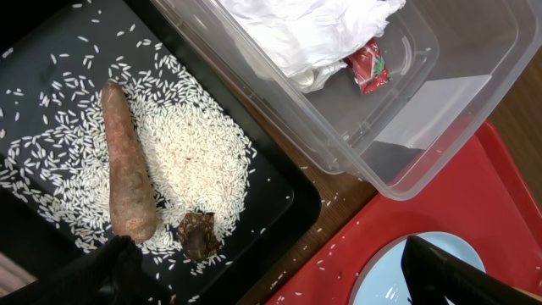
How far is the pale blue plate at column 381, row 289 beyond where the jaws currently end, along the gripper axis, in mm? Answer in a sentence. Depth-wise, along the approach, the pale blue plate at column 381, row 289 lies in front of the fingers by 135 mm.
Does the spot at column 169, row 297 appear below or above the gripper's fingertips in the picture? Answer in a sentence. The spot at column 169, row 297 appears below the gripper's fingertips in the picture.
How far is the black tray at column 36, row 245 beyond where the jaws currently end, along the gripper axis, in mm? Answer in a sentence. Depth-wise, along the approach, the black tray at column 36, row 245 lies in front of the fingers by 82 mm.
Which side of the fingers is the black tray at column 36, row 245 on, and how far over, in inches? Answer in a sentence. The lateral offset of the black tray at column 36, row 245 from the gripper fingertips is 6.9 in to the left.
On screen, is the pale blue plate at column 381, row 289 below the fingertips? Yes.
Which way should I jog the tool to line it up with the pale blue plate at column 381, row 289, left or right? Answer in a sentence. Horizontally, the pale blue plate at column 381, row 289 is offset from the gripper to the right.
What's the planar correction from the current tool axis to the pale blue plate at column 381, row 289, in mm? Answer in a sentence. The alignment correction needed for the pale blue plate at column 381, row 289 in the gripper's own frame is 122 mm to the right and 197 mm down.
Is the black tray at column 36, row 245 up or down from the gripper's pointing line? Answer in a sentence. For pointing at the black tray at column 36, row 245, the required vertical shift in the gripper's own frame is down.
